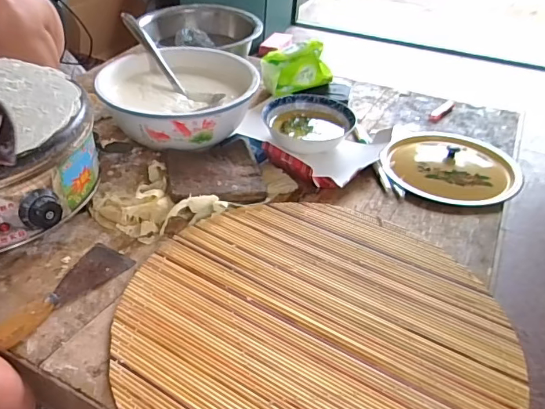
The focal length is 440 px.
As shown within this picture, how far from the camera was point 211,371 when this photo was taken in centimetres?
45.8

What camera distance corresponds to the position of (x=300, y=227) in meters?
0.658

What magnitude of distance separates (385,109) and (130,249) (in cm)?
63.7

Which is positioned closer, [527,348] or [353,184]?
[353,184]

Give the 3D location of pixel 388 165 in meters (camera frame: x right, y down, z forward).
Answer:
(0.202, -0.064, 0.817)

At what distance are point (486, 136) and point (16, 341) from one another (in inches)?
34.41

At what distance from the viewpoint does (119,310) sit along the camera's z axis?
0.512m

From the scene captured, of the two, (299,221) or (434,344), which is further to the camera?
(299,221)

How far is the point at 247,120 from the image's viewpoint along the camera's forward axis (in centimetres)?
87.3

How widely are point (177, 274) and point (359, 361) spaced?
25.2 cm

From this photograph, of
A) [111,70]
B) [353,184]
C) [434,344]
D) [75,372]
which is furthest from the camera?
[111,70]

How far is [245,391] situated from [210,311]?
114 millimetres

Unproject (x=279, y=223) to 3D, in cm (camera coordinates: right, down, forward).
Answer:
(0.9, 3.2, 66.3)

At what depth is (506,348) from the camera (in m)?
0.500

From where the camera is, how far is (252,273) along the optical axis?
0.576 meters

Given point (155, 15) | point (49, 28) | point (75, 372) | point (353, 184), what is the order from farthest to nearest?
point (155, 15) > point (49, 28) > point (353, 184) > point (75, 372)

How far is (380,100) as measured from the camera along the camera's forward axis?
1027 mm

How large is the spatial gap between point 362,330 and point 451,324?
0.107 m

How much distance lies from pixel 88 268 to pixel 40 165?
0.145 meters

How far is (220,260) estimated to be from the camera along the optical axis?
59.3 cm

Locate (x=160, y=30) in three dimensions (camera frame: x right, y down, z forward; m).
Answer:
(-0.278, -0.415, 1.121)

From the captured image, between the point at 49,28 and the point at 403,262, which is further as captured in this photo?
the point at 49,28

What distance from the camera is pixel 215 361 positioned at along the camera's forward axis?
467 millimetres
